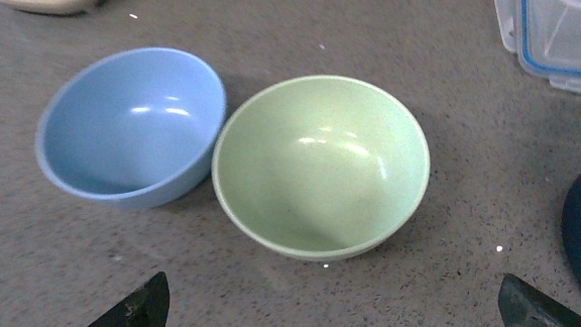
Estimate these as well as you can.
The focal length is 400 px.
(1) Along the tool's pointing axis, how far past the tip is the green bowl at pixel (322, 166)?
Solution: 20 centimeters
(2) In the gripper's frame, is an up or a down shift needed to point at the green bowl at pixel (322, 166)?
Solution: down
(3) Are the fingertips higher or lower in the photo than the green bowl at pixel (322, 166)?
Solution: lower
